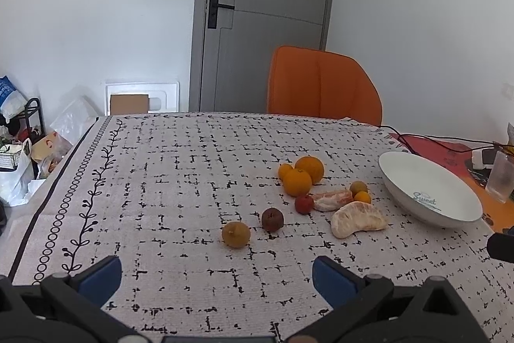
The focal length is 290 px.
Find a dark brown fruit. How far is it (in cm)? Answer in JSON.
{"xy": [272, 218], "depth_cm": 30.5}
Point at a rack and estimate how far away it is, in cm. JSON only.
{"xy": [34, 107], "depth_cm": 153.4}
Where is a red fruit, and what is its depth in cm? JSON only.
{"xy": [304, 204], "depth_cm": 33.7}
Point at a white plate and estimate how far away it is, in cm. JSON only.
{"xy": [423, 187], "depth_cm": 41.7}
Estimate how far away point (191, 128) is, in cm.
54.3
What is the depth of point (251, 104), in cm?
185.9
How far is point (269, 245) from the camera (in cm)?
29.3
